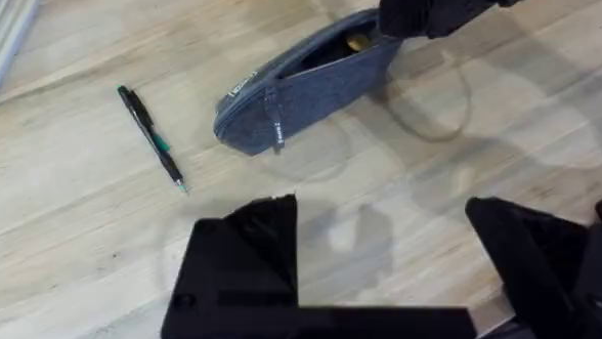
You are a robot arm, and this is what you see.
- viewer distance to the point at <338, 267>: 0.442 m
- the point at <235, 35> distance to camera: 0.465 m
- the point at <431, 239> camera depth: 0.462 m
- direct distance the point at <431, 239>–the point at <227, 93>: 0.308 m
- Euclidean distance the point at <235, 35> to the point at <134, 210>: 0.243 m
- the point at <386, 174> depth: 0.466 m
